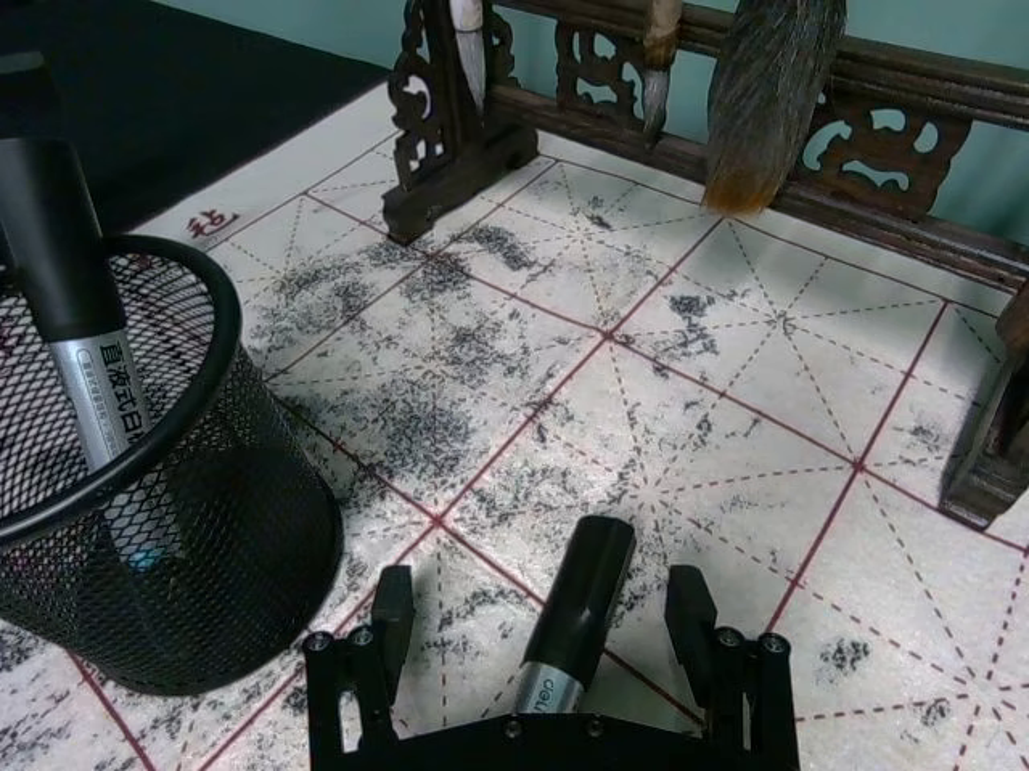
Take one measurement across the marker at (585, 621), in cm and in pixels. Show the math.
Actual size ≈ 1.8 cm
Opposite edges: (544, 608), (608, 629)
Apparent size = sqrt((608 - 544)^2 + (629 - 608)^2) = 67 px
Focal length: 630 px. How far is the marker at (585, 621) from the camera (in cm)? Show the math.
Depth = focal length * actual size / apparent size = 630 * 1.8 / 67 = 16.9 cm
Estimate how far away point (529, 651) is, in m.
0.167
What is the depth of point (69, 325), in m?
0.146
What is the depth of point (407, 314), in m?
0.271
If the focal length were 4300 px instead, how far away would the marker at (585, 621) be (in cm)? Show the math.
Depth = focal length * actual size / apparent size = 4300 * 1.8 / 67 = 115.5 cm
